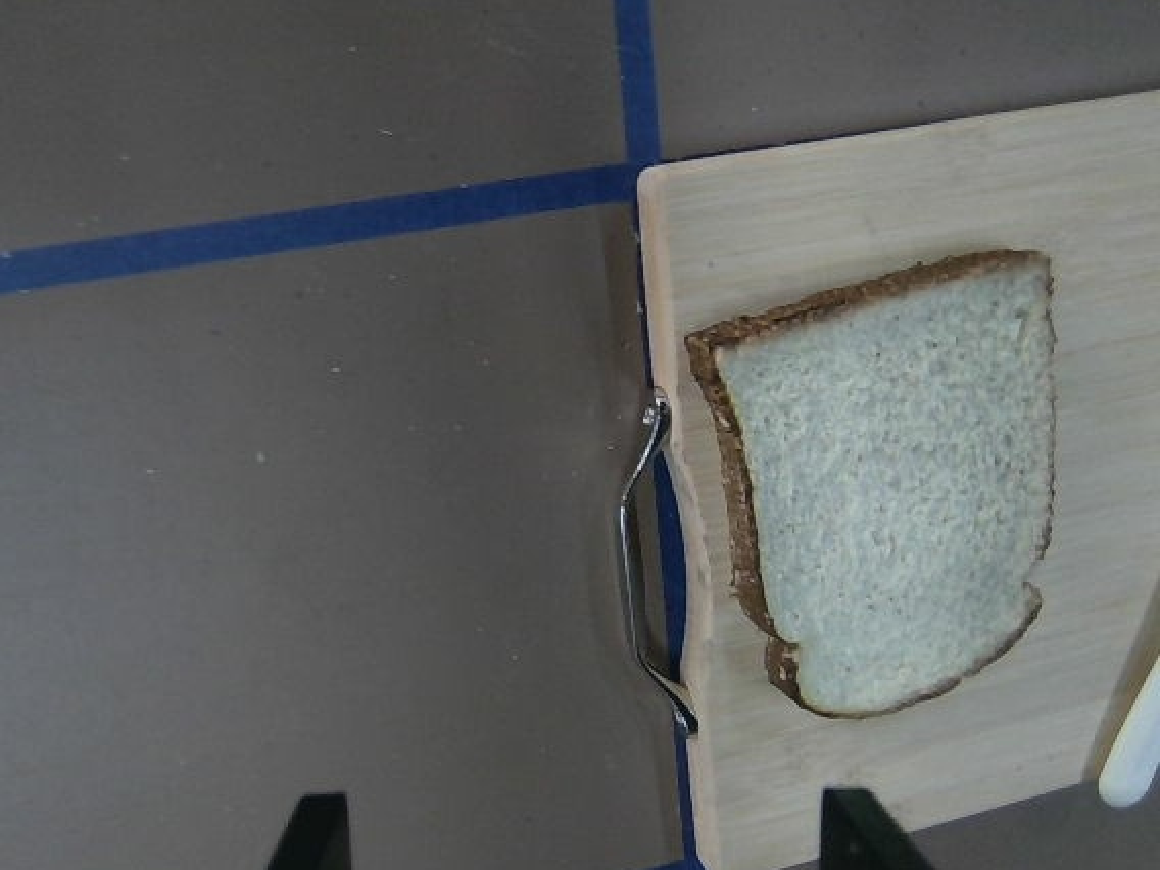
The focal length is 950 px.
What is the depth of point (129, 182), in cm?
24.0
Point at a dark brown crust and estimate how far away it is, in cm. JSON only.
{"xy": [826, 305], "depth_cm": 26.5}
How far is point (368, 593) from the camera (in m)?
0.284
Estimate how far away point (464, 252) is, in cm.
26.2
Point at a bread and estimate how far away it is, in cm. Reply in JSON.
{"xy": [881, 407], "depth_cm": 27.6}
